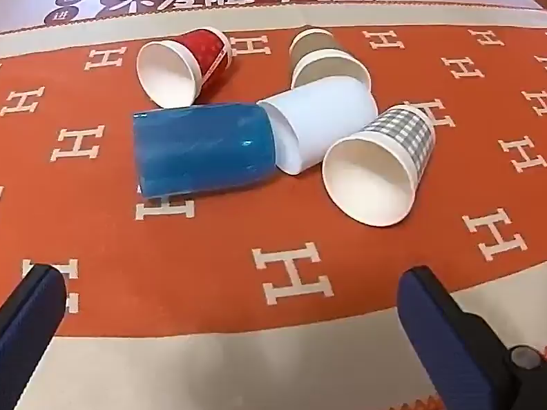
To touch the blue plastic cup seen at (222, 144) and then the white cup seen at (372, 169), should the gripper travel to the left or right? Right.
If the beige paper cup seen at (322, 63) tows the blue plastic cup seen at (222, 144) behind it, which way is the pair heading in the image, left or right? Right.
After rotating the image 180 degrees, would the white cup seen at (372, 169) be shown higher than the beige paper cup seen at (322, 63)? Yes.
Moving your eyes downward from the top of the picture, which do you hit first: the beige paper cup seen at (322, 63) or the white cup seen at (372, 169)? The beige paper cup.
